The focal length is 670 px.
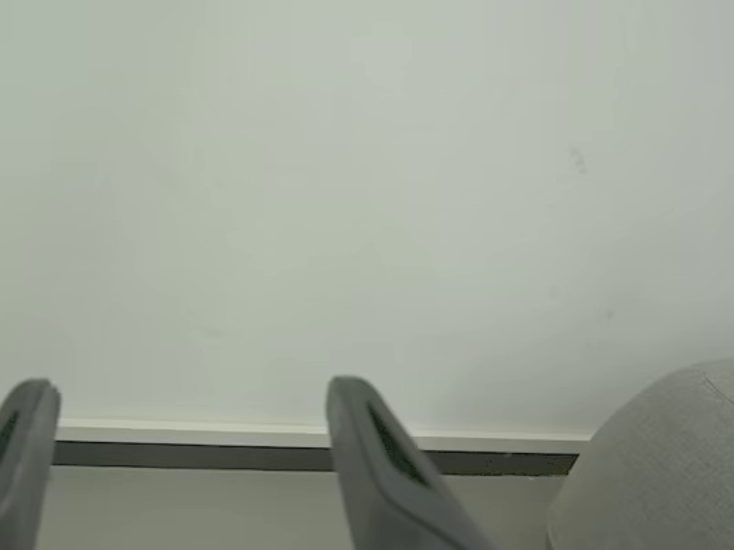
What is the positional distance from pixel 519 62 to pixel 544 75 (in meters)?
0.03

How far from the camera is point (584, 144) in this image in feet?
2.61

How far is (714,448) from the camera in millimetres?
598

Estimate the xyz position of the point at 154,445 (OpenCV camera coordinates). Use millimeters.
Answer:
(-251, 206, 770)

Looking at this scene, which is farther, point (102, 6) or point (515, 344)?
point (515, 344)

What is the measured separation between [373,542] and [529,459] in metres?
0.95

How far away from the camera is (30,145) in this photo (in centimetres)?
58.2

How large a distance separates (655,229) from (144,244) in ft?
1.92

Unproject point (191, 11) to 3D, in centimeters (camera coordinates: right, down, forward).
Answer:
(-15.2, -23.3, 59.1)

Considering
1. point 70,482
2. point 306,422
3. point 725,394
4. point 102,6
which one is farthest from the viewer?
point 306,422

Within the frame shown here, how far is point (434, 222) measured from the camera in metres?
0.78

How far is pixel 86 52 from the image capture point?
1.872ft

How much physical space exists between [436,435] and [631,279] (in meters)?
0.30

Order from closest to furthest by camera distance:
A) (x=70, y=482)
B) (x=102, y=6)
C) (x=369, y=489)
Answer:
(x=369, y=489) < (x=102, y=6) < (x=70, y=482)

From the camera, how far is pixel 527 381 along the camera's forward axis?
931 millimetres

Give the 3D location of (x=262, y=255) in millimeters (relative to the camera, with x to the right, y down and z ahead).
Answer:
(-109, -22, 718)

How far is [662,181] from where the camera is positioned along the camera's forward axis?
0.85 metres

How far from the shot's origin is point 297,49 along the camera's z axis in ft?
2.11

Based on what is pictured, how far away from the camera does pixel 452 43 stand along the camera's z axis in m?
0.69

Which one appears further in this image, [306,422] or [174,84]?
[306,422]

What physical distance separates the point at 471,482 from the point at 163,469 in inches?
16.50

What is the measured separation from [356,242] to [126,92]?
0.29 metres
